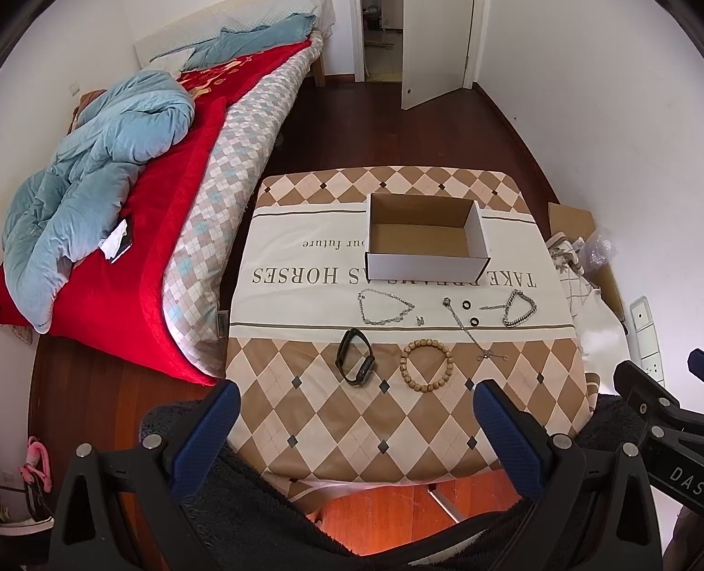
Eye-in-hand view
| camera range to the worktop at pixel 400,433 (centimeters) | 33.3 |
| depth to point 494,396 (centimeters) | 9.0 |
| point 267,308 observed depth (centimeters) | 43.4 |
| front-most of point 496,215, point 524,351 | point 524,351 |
